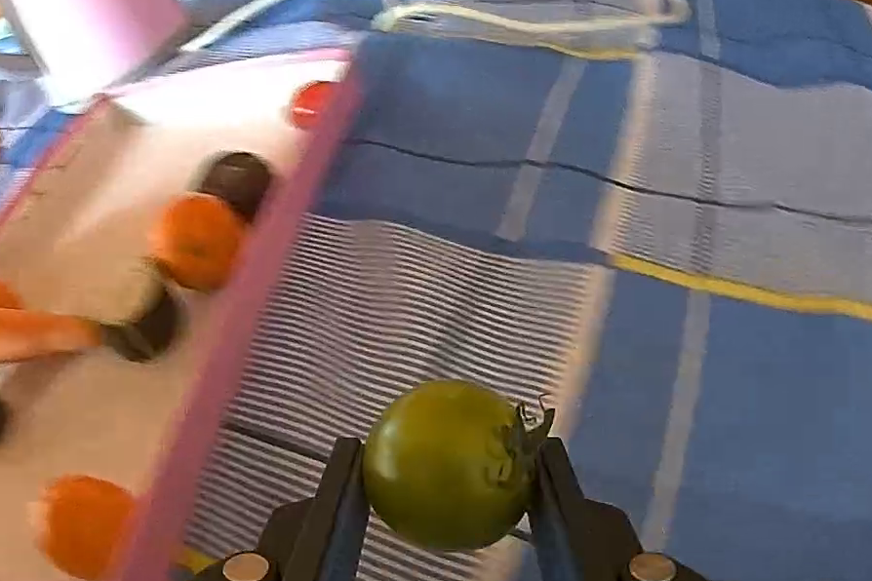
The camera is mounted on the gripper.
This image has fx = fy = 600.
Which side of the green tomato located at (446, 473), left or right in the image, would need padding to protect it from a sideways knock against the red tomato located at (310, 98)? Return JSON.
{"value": "left"}
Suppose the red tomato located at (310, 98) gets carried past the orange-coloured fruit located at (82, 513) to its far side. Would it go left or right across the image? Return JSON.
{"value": "left"}
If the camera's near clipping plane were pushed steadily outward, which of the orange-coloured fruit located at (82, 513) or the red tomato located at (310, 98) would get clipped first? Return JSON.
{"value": "the orange-coloured fruit"}
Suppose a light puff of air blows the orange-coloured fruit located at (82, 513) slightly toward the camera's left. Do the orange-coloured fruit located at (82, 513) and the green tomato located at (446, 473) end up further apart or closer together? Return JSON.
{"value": "further apart"}
